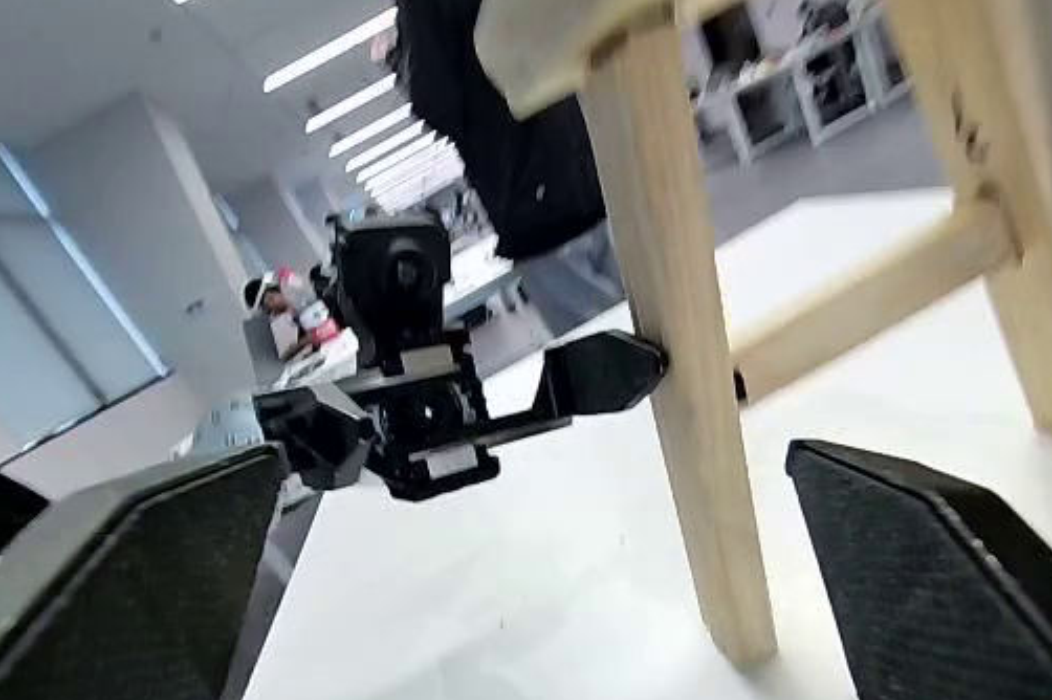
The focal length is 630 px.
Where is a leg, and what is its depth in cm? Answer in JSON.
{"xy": [638, 112], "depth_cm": 18.0}
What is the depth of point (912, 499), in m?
0.069
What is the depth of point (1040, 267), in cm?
25.0
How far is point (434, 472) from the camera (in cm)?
25.0
